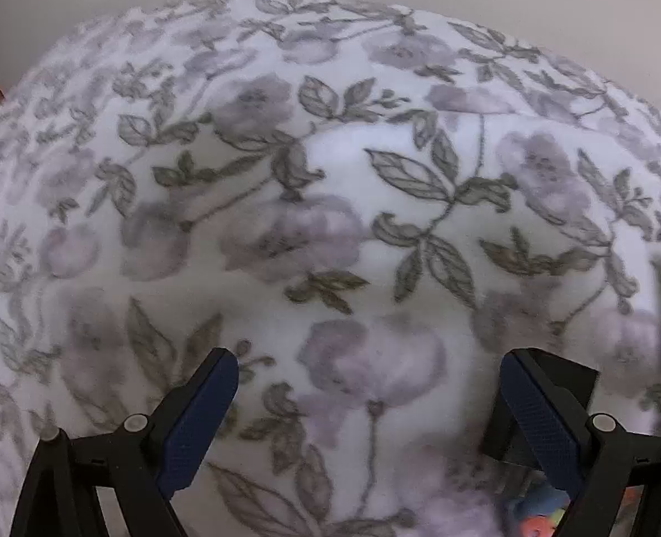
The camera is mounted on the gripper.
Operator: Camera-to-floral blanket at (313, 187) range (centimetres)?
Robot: 19.0 centimetres
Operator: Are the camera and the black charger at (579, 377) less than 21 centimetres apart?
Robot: yes
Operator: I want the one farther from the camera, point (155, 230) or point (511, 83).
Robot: point (511, 83)
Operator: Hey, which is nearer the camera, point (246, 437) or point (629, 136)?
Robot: point (246, 437)
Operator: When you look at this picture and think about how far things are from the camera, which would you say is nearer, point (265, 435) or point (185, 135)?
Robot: point (265, 435)
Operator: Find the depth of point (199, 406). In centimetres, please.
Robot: 8.8 centimetres
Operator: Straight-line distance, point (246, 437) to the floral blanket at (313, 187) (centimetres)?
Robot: 13.7 centimetres
